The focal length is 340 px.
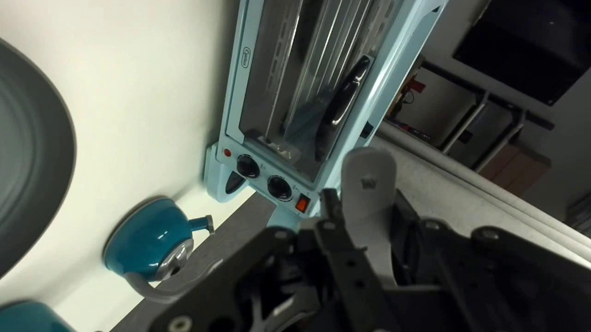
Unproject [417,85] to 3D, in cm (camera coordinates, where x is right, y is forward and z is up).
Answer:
(118.9, 334.2, 81.0)

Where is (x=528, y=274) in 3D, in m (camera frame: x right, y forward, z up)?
(0.072, 0.106, -0.033)

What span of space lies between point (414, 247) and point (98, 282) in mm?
521

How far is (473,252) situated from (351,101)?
26.9 centimetres

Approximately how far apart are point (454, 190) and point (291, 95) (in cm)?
172.8

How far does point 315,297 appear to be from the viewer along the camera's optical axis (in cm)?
12.2

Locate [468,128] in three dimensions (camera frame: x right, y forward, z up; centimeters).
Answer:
(163.6, 321.9, 36.3)

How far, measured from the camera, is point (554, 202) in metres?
3.112

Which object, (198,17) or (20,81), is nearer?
(20,81)

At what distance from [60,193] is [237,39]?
0.781 feet

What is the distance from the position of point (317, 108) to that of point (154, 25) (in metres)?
0.302

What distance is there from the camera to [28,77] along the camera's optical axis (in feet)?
0.719

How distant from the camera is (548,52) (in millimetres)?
2810

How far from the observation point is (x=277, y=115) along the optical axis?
48.4 centimetres

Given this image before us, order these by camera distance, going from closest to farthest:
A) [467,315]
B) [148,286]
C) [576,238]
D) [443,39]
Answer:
[467,315], [148,286], [576,238], [443,39]

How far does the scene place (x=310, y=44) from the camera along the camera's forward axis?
16.29 inches

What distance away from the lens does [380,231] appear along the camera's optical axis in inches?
5.93

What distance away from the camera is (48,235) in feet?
1.172

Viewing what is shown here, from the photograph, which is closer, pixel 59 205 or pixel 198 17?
pixel 59 205

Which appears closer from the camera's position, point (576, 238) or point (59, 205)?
point (59, 205)

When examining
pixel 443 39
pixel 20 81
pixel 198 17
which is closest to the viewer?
pixel 20 81

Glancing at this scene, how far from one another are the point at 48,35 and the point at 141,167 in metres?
0.210

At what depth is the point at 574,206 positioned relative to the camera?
9.996 ft
